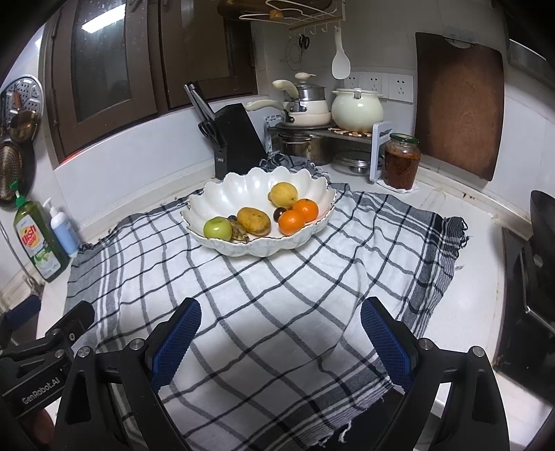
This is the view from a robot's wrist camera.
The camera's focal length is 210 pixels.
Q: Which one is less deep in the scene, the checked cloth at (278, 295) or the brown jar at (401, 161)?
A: The checked cloth
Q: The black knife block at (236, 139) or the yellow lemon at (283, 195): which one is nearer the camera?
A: The yellow lemon
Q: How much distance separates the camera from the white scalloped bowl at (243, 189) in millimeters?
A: Approximately 492 mm
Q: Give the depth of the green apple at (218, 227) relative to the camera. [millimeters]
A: Approximately 338 mm
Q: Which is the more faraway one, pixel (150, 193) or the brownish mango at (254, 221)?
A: Pixel (150, 193)
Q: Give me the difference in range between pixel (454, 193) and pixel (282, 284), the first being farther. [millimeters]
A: Approximately 180 mm
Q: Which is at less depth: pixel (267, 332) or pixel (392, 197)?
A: Pixel (267, 332)
